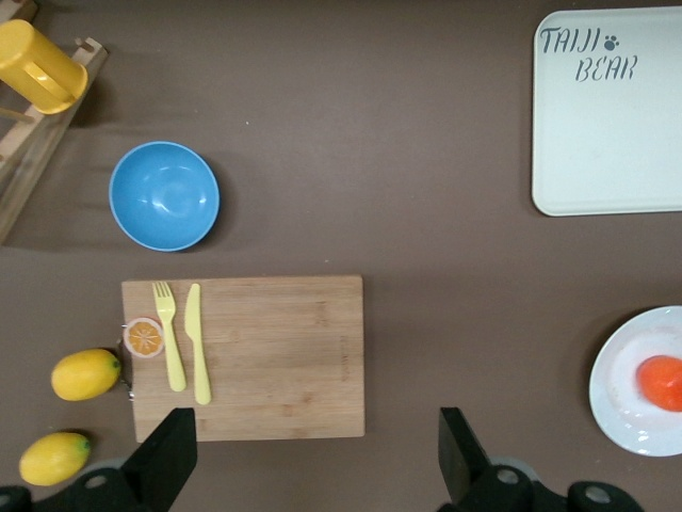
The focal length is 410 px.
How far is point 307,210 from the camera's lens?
56.6cm

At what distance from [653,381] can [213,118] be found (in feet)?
2.316

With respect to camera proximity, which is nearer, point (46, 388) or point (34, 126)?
point (34, 126)

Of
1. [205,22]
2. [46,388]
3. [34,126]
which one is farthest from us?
[46,388]

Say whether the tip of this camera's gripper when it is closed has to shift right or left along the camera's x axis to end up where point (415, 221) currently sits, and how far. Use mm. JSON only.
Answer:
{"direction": "right", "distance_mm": 108}

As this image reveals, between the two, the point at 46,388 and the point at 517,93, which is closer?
the point at 517,93

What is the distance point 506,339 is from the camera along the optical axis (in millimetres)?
597

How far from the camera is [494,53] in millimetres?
546

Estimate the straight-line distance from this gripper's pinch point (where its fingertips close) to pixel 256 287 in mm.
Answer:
415

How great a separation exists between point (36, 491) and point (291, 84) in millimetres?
697

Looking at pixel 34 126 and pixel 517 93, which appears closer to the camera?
pixel 34 126

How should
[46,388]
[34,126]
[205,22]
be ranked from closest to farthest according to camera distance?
[34,126]
[205,22]
[46,388]

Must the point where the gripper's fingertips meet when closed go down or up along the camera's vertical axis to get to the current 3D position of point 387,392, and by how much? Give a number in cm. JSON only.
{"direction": "down", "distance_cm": 12.9}

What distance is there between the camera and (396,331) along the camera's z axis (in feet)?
1.938

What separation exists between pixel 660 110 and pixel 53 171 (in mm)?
827

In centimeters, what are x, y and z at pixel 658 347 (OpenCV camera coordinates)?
(45.9, 12.7, 59.9)

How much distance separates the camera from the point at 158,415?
0.590 meters

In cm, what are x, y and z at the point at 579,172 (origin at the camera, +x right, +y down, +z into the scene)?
(32.4, -12.2, 56.6)

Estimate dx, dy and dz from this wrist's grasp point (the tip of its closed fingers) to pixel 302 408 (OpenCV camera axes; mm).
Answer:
(-50, 149, 426)

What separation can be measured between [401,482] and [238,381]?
29.1 centimetres

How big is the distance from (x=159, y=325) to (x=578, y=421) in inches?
24.71

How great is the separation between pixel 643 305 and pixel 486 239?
254mm

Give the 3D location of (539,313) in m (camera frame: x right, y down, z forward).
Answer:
(0.282, 0.075, 0.593)

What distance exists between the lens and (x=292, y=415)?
0.592m

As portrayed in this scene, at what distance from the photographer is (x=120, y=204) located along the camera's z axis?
515mm

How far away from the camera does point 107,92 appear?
0.541m

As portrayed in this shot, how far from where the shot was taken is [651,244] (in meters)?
0.583
